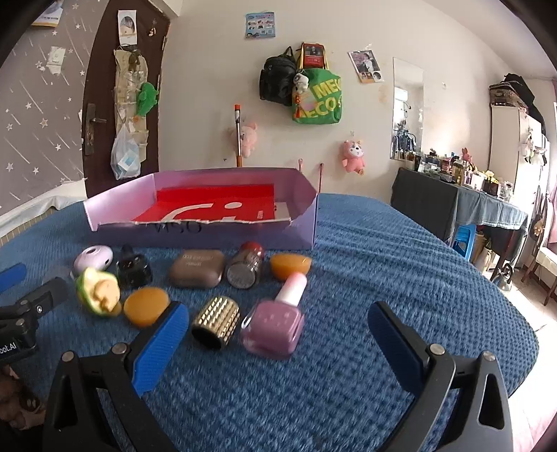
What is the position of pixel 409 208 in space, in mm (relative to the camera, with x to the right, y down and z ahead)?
(905, -134, 1320)

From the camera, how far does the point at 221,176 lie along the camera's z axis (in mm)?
425

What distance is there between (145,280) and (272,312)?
0.129 m

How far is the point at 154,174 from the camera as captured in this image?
415 mm

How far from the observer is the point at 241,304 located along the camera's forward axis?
164 millimetres

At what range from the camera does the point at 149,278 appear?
178 millimetres

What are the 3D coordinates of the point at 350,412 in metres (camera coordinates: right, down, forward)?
(0.039, 0.097, 0.079)

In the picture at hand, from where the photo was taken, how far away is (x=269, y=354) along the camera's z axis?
0.119 m

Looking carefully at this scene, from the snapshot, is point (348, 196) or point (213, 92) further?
point (213, 92)

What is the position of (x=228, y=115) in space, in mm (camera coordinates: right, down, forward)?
(-338, -763, 1332)

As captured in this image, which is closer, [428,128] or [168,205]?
[168,205]

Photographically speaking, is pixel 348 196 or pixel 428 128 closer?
pixel 348 196

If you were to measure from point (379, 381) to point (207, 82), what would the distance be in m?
1.685

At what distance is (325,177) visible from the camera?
1.500 meters

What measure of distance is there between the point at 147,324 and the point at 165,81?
174.8 cm

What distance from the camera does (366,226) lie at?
0.337 metres

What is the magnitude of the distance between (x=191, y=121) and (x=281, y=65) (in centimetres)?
72.6

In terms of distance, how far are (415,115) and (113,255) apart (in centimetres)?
194.7

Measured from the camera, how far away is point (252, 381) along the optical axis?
0.330ft

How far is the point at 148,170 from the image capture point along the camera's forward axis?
1.309m

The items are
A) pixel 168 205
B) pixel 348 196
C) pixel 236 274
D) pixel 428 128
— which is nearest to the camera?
pixel 236 274

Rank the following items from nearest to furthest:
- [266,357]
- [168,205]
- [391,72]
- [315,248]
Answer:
[266,357]
[315,248]
[168,205]
[391,72]

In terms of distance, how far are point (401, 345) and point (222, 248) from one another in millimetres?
214
